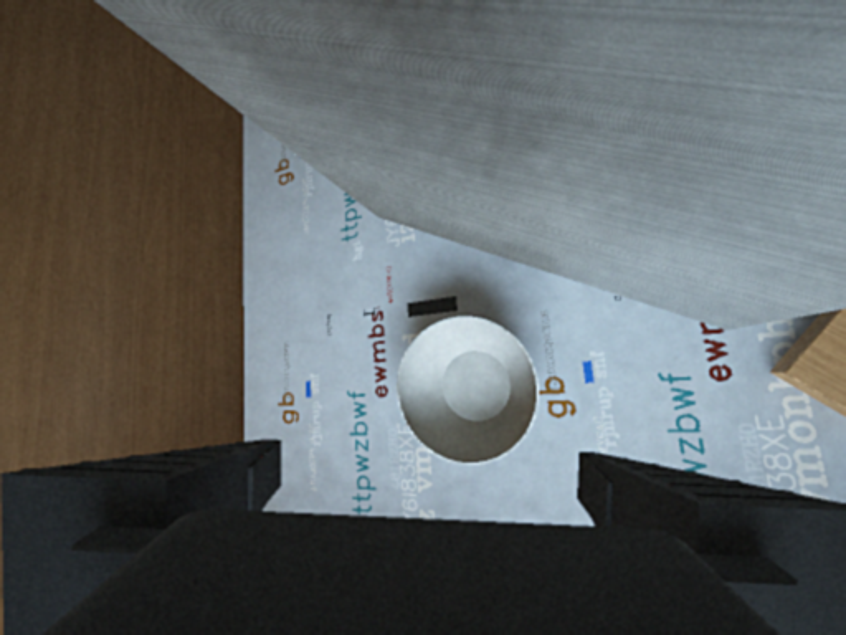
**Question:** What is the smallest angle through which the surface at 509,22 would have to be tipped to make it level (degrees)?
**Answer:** about 90 degrees

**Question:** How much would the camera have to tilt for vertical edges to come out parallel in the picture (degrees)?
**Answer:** about 68 degrees

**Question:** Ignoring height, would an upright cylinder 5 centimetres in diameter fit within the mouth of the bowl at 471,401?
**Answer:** yep

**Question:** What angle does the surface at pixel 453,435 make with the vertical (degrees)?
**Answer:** about 37 degrees

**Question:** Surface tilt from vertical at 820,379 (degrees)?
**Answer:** about 89 degrees

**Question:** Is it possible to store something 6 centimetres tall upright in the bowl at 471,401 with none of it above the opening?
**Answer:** nope

